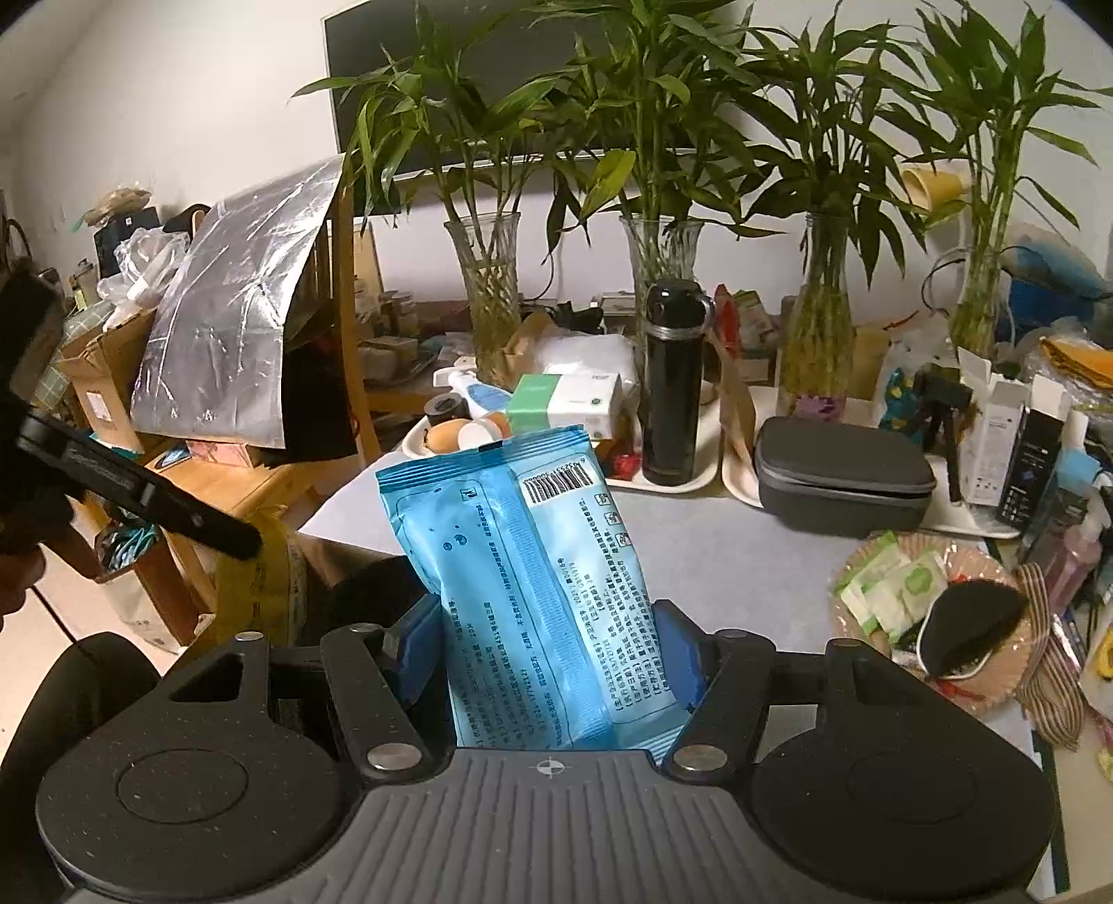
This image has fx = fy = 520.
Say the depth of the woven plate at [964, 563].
41.3 centimetres
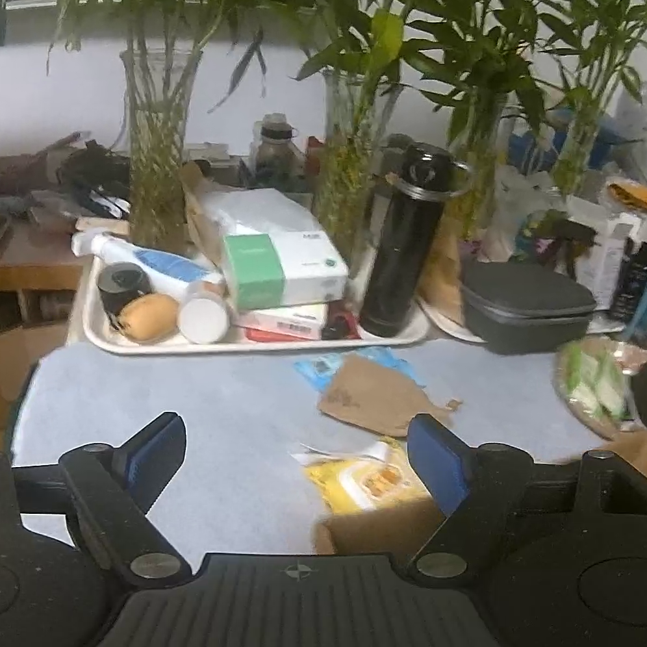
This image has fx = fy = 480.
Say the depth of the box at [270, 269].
52.7 centimetres
